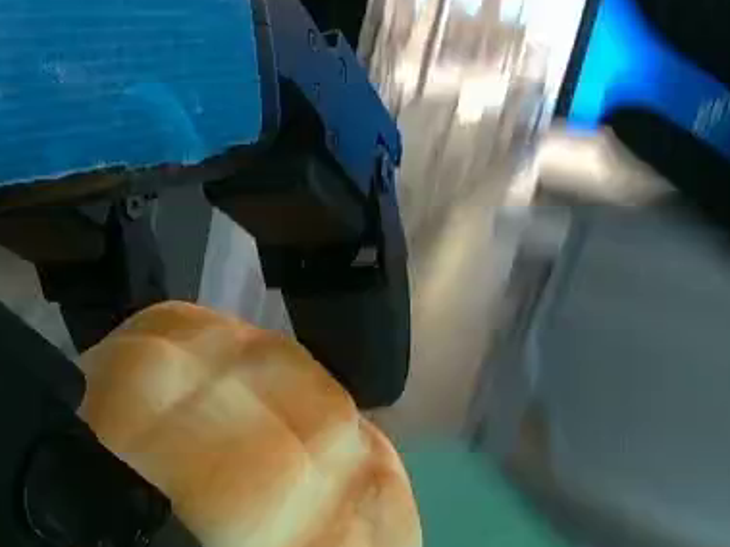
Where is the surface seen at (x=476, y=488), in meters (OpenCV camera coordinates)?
(0.066, 0.129, 0.466)

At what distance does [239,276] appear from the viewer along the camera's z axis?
1.725 metres

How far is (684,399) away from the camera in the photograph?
3.272 feet

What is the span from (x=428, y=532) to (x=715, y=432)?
2.291 ft

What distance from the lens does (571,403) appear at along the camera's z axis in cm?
106.1

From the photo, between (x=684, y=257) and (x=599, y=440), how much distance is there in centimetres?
26.3

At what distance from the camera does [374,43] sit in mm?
1914

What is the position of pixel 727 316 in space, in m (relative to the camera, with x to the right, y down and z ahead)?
(0.429, 0.052, 0.963)

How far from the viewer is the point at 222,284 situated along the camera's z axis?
1660 mm

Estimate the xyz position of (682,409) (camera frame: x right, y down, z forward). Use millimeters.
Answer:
(393, 170, 999)

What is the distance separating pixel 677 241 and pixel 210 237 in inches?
37.63

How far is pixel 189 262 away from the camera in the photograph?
1605 mm

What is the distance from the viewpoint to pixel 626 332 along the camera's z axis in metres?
1.022

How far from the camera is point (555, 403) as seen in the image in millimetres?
1069

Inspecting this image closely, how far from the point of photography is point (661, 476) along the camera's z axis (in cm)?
101.6
